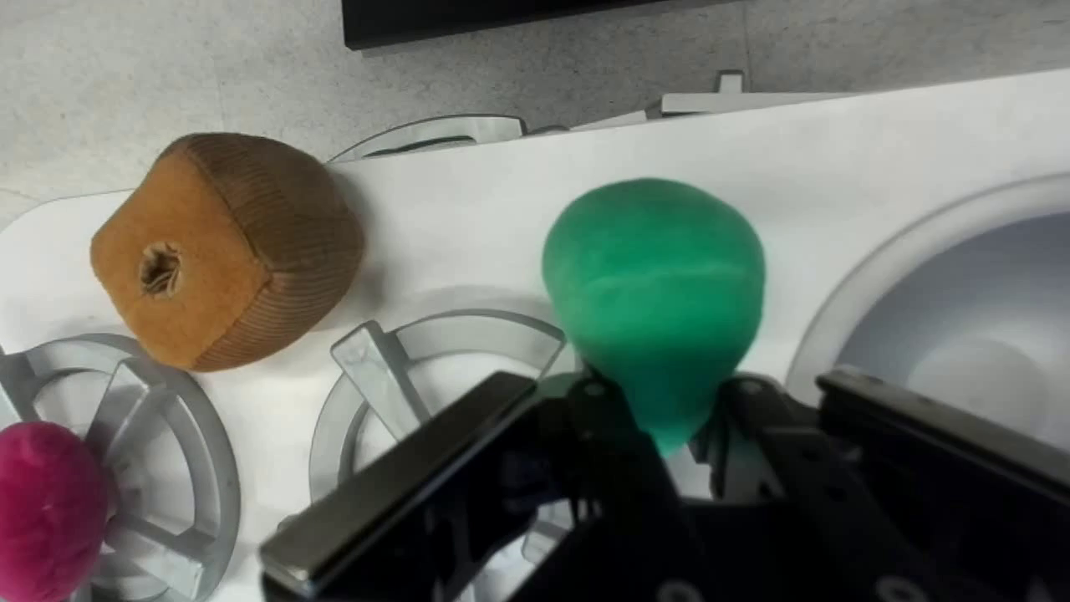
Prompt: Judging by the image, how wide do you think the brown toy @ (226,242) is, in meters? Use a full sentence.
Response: The real width of the brown toy @ (226,242) is roughly 0.086 m.

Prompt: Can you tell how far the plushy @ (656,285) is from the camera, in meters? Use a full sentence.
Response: The plushy @ (656,285) is at a depth of 0.129 m.

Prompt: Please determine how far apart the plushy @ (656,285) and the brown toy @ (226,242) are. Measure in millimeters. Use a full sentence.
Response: A straight line from the plushy @ (656,285) to the brown toy @ (226,242) would be 131 mm long.

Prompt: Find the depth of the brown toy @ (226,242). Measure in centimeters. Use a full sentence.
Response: The camera sees the brown toy @ (226,242) at a depth of 18.4 cm.

